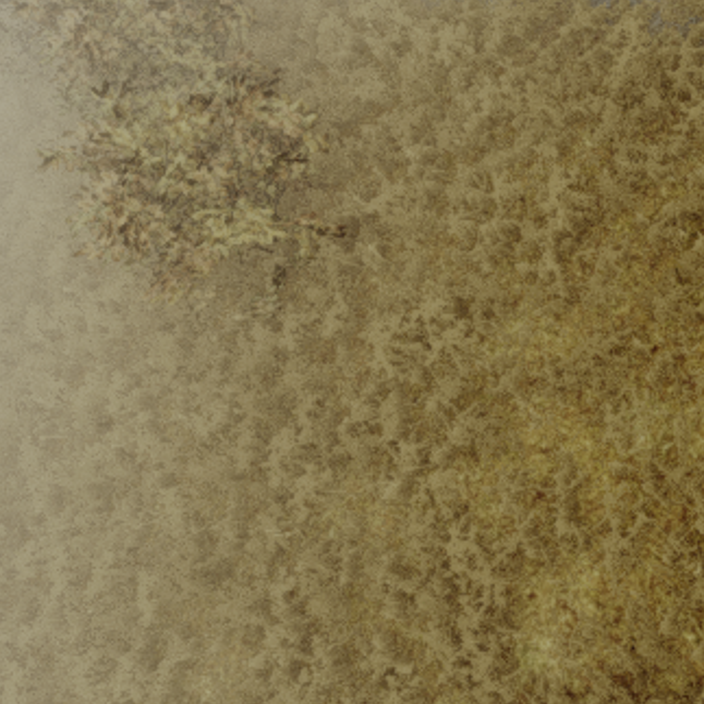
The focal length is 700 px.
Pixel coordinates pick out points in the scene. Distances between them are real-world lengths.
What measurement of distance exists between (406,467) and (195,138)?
3.87 m

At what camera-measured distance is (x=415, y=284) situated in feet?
26.4

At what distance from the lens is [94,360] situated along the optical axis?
37.1 ft

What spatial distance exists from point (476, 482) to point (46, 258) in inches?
319

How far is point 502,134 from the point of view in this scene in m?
7.74

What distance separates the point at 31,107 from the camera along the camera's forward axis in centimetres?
1404

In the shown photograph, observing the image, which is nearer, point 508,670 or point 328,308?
point 508,670

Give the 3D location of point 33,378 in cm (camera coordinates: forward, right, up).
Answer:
(1157, -452, -26)

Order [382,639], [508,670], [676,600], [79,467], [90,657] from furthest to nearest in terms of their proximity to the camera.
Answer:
[79,467] → [90,657] → [382,639] → [508,670] → [676,600]

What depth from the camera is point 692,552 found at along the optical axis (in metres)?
5.66

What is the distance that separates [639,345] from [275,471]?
4537 mm

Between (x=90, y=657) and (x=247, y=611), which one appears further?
(x=90, y=657)

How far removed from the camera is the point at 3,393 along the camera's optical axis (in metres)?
11.4

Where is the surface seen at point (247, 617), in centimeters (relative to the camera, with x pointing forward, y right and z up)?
(791, -95, -264)

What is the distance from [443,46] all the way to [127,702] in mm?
8344

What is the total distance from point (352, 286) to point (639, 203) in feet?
12.0

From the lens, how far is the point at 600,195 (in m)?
6.81

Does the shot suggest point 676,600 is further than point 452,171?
No

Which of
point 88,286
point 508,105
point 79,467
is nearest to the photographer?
point 508,105

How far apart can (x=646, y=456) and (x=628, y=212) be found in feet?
7.91

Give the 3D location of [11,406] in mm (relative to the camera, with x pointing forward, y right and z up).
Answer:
(11306, -4667, -649)

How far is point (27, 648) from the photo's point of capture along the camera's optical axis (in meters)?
10.1

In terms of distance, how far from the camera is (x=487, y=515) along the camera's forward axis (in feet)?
22.6
